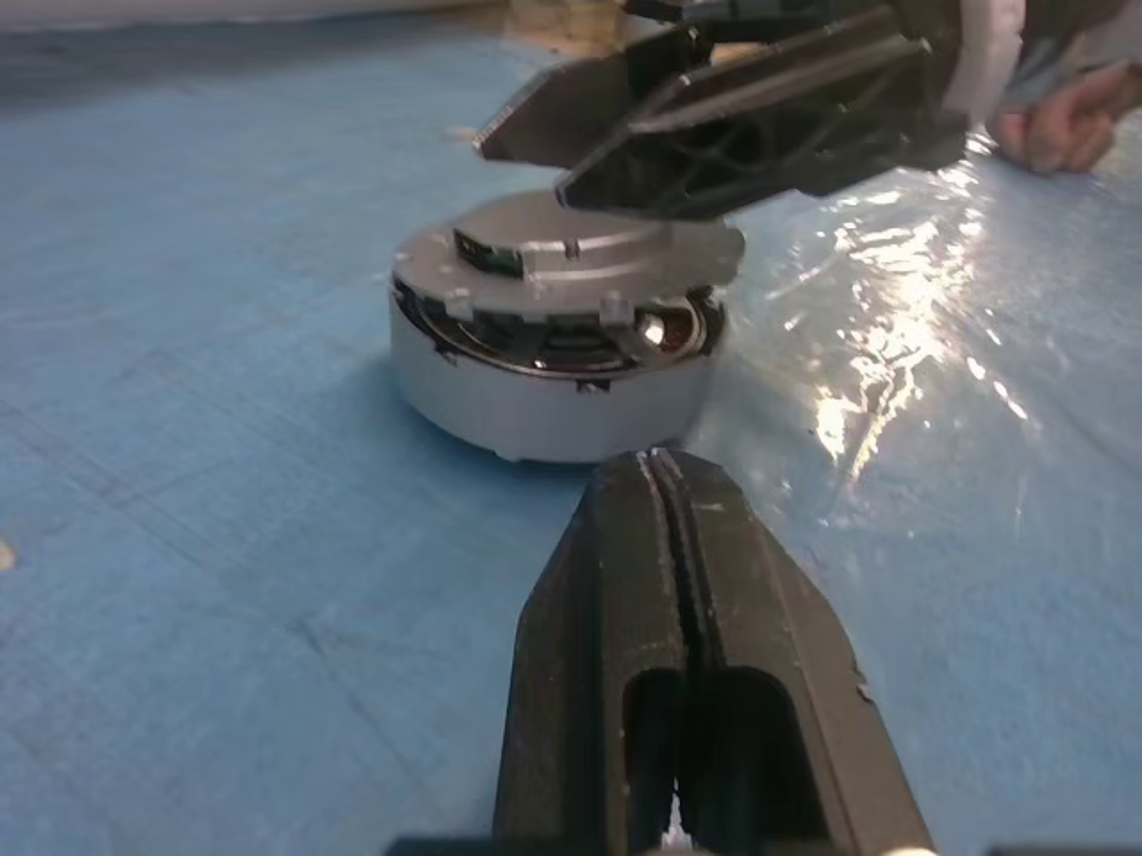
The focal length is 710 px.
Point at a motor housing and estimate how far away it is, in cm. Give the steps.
Position in the image: (545, 382)
Edge pixels: (389, 298), (713, 359)
Span in pixels = sqrt((713 - 389)^2 + (359 - 298)^2) = 330 px
Physical span: about 8.0 cm
Distance = focal length * physical span / span in pixels = 710 * 8.0 / 330 = 17.2 cm
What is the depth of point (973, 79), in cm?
15.6
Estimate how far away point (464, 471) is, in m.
0.174
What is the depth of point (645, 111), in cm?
12.8
